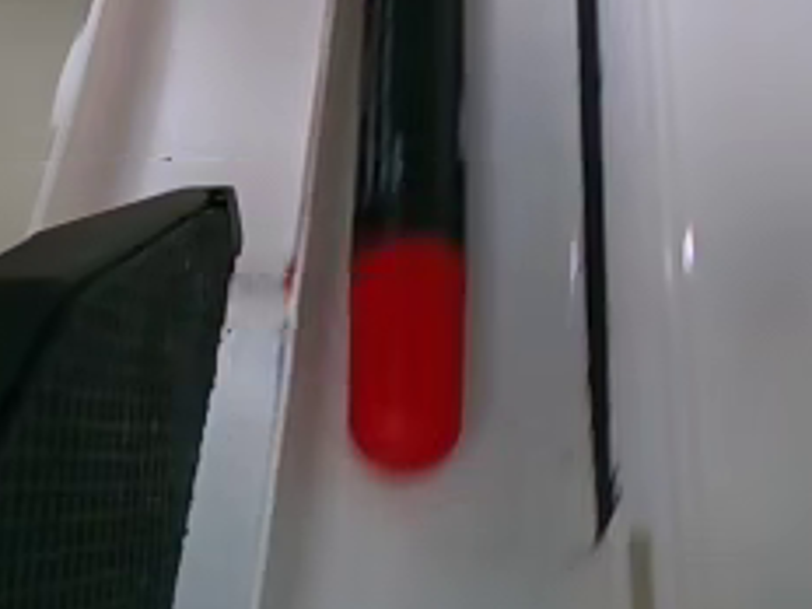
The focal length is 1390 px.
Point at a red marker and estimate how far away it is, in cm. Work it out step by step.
Pixel: (411, 155)
Opposite edges: (358, 159), (463, 159)
Apparent span = 463 - 358 = 105 px
Physical span: about 1.6 cm
Depth = focal length * physical span / apparent span = 1390 * 1.6 / 105 = 21.2 cm
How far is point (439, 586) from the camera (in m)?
0.189
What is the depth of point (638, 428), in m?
0.208
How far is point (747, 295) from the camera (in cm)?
20.1
